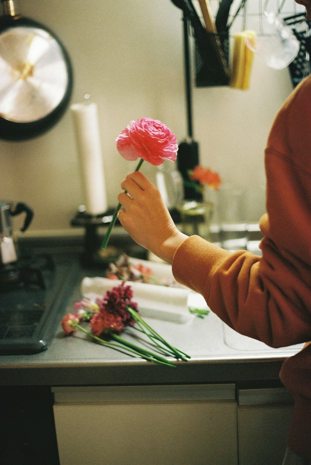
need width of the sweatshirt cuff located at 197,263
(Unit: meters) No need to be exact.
approximately 0.07 m
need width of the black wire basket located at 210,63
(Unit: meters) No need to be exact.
approximately 0.07 m
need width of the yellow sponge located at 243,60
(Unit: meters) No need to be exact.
approximately 0.04 m
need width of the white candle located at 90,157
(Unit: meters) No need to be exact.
approximately 0.05 m
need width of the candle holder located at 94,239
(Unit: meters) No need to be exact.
approximately 0.09 m
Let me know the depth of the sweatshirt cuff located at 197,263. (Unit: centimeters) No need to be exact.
approximately 102 cm
